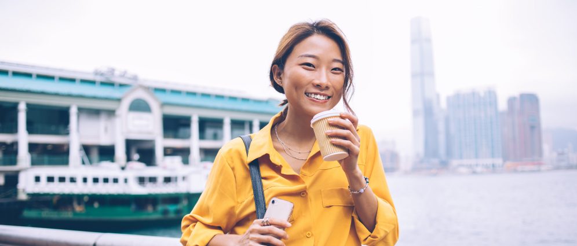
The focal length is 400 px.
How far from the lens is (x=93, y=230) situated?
20938 millimetres

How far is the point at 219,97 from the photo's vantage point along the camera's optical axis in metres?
35.4

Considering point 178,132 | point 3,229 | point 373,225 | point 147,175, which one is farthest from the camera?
point 178,132

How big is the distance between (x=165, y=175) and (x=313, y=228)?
2213 cm

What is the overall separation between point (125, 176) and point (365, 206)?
70.1 feet

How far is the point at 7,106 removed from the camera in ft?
80.7

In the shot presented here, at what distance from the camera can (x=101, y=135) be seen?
2781 cm

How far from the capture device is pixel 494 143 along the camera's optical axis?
64.7 m

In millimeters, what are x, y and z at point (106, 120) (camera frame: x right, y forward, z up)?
(-12606, 27984, 160)

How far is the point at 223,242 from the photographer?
1.41m

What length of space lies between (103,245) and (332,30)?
1821 millimetres

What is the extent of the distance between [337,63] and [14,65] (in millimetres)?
29556

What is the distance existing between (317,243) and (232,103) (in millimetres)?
34380

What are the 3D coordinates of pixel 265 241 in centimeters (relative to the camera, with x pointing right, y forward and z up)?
(-7, 125, -37)

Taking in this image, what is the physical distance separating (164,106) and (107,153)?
5.20 meters

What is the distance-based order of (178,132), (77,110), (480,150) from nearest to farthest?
1. (77,110)
2. (178,132)
3. (480,150)

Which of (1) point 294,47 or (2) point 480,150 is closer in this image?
(1) point 294,47

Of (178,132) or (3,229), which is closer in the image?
(3,229)

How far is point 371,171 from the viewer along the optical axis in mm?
1486

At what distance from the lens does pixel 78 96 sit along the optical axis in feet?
85.3

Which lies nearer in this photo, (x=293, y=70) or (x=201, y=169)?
(x=293, y=70)

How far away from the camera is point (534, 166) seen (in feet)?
145

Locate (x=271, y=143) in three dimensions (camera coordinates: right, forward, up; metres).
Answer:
(-0.06, 1.55, -0.08)
